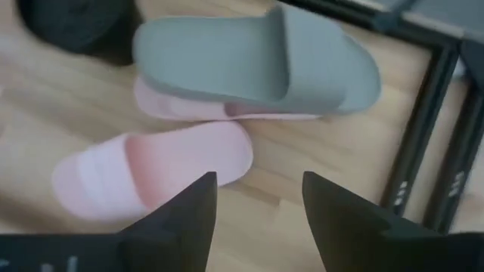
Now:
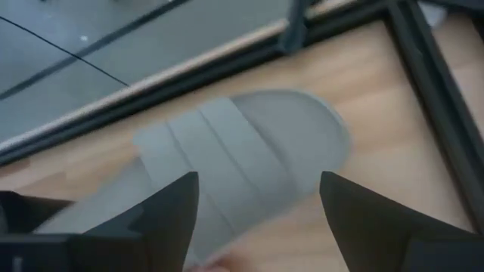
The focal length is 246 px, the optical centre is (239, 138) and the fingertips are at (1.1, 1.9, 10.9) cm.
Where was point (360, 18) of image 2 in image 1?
[424, 41]
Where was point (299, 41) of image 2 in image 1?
[386, 28]
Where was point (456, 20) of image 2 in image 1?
[463, 82]
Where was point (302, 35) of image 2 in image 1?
[390, 26]
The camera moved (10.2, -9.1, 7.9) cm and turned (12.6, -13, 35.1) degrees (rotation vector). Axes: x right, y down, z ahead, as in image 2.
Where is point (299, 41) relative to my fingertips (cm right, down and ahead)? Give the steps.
In image 1: (386, 28)
Lens distortion: small
With the camera's turn undone = (386, 28) rotated by (-12.6, 13, -35.1) degrees = (365, -5)
Disparity in x = 365 − 299 = 66 px
Pixels from centre = 365 − 239 = 126 px
Depth = (focal length × move right − pixels from centre × move ahead) / disparity = (246 × 10.2 − 126 × 7.9) / 66 = (2509.2 − 995.4) / 66 = 1513.8 / 66 = 22.9 cm
Right of the camera = (x − centre x) × depth / focal length = (299 − 239) × 22.9 / 246 = 5.6 cm
Down from the camera = (y − centre y) × depth / focal length = (41 − 138) × 22.9 / 246 = -9.0 cm
Offset = (right, down, depth) − fingertips = (5.6, -9.0, 22.9) − (1.1, 1.9, 10.9) = (4.5, -10.9, 12.0) cm
Is that point where the fingertips would close? no
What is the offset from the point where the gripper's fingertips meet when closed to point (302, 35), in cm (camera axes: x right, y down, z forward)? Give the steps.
In image 1: (390, 26)
Lens distortion: small
With the camera's turn undone = (390, 26) rotated by (-12.6, 13, -35.1) degrees = (368, -9)
Disparity in x = 368 − 302 = 66 px
Pixels from centre = 368 − 239 = 129 px
Depth = (focal length × move right − pixels from centre × move ahead) / disparity = (246 × 10.2 − 129 × 7.9) / 66 = (2509.2 − 1019.1) / 66 = 1490.1 / 66 = 22.6 cm
Right of the camera = (x − centre x) × depth / focal length = (302 − 239) × 22.6 / 246 = 5.8 cm
Down from the camera = (y − centre y) × depth / focal length = (35 − 138) × 22.6 / 246 = -9.5 cm
Offset = (right, down, depth) − fingertips = (5.8, -9.5, 22.6) − (1.1, 1.9, 10.9) = (4.7, -11.4, 11.7) cm
Is that point where the fingertips would close? no
